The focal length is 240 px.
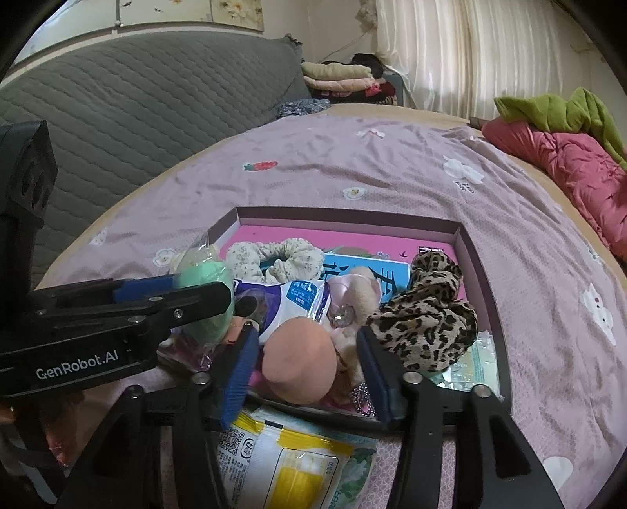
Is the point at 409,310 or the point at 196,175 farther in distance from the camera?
the point at 196,175

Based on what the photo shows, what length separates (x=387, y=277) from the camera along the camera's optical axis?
22.8 centimetres

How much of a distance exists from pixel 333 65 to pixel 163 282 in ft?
6.19

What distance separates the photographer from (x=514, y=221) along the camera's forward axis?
0.27 meters

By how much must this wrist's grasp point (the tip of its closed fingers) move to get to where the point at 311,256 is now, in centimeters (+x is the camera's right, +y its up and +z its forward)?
(0.1, 4.7, 8.6)

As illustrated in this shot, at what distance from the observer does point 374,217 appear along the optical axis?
0.911ft

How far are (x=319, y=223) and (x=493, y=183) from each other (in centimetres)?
38.1

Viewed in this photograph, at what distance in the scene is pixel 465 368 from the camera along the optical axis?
0.12 metres

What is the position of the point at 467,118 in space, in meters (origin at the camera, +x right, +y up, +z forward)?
(1.607, 1.531, 1.715)

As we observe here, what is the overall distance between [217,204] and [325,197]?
7.06 inches

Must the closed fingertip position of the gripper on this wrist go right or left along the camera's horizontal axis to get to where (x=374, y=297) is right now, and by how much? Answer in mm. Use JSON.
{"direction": "right", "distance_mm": 40}

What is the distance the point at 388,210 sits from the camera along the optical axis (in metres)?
0.31

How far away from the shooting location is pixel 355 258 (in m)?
0.25

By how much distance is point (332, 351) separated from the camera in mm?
108

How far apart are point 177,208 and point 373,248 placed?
34.8 cm

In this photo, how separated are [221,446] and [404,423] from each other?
0.10m

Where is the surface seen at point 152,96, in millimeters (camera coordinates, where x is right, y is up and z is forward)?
(-484, 531, 483)

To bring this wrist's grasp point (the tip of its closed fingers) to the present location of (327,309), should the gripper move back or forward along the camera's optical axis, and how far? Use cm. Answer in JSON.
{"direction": "forward", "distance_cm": 3.9}

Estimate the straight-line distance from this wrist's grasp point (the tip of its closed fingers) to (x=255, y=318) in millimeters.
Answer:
43

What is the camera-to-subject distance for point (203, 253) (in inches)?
5.96

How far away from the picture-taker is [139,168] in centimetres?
52.2

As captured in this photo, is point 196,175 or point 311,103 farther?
point 311,103

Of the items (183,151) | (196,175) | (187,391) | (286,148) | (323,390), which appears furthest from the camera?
(183,151)

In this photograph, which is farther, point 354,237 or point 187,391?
point 354,237

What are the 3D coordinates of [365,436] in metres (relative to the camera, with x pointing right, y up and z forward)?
(0.030, -0.092, 0.106)

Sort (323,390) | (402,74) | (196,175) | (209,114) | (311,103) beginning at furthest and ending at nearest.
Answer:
(402,74) → (311,103) → (209,114) → (196,175) → (323,390)

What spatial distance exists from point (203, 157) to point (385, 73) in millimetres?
2247
